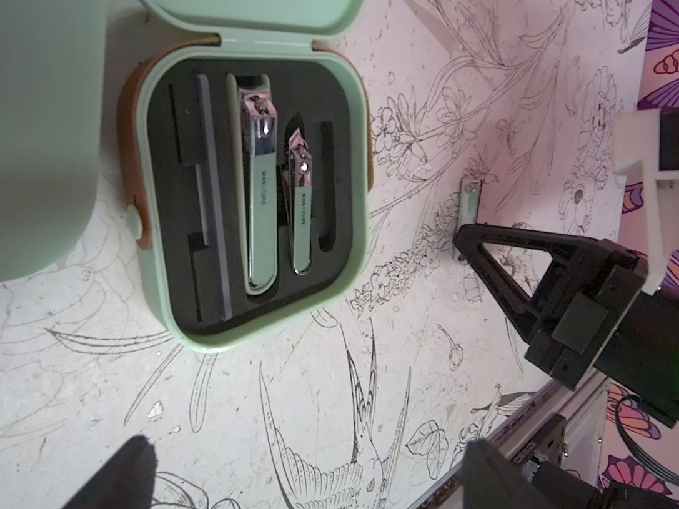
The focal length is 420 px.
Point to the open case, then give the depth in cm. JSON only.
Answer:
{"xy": [355, 195], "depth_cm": 20.8}

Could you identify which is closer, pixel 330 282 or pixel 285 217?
pixel 285 217

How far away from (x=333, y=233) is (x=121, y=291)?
3.80 inches

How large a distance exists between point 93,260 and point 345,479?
0.202 metres

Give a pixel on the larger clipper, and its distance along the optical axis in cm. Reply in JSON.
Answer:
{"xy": [259, 195], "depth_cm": 16.7}

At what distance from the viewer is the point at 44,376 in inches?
5.57

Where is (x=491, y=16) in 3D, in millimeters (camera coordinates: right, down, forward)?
(103, -153, 286)

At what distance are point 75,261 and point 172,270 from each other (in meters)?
0.032

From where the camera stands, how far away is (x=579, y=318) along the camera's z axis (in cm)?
22.8

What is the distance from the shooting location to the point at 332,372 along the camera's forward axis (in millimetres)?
244

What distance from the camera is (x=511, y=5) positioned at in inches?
11.83

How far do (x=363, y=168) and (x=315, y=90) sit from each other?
0.141 ft

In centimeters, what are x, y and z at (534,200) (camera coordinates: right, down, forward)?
(17.3, -4.7, 38.9)

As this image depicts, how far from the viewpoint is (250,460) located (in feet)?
0.701

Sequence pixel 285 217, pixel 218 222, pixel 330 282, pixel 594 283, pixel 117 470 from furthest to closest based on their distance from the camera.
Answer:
pixel 594 283 → pixel 330 282 → pixel 285 217 → pixel 218 222 → pixel 117 470

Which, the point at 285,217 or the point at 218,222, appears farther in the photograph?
the point at 285,217

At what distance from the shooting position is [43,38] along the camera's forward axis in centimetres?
10.0

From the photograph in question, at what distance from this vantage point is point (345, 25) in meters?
0.178

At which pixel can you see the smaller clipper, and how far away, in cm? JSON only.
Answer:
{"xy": [300, 220], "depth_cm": 18.5}

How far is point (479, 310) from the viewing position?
354 millimetres
